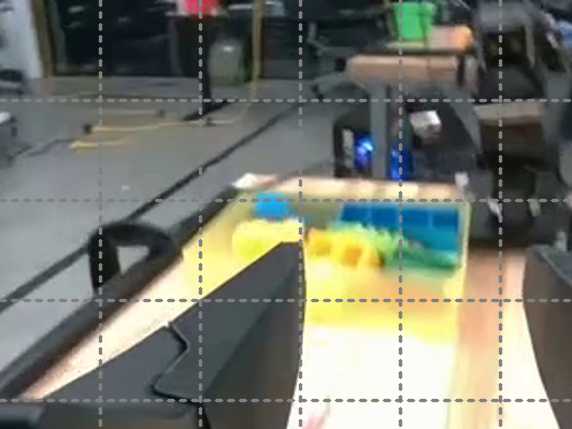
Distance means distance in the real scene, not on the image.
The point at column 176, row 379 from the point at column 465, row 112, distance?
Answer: Just about 0.478m.
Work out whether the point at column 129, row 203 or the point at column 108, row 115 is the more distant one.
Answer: The point at column 108, row 115 is farther.
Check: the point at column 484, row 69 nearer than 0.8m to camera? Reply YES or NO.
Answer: YES
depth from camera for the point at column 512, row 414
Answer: 0.452m.
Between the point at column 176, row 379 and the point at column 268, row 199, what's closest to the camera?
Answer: The point at column 176, row 379 is closer to the camera.
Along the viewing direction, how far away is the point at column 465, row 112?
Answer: It's roughly 0.504m from the lens.
